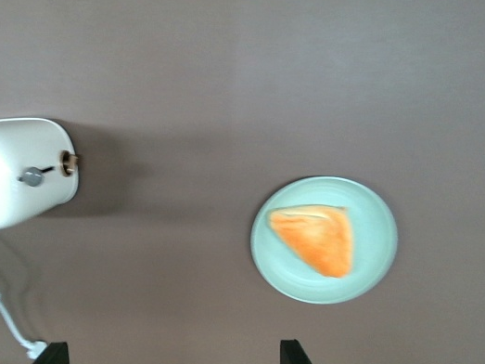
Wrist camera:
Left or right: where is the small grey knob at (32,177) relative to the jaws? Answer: I'd say left.
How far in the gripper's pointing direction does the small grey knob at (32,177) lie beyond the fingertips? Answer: 281 millimetres from the fingertips.
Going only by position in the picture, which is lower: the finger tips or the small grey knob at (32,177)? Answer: In the picture, the finger tips appear lower than the small grey knob at (32,177).
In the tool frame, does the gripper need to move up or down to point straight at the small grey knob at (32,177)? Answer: Go up.
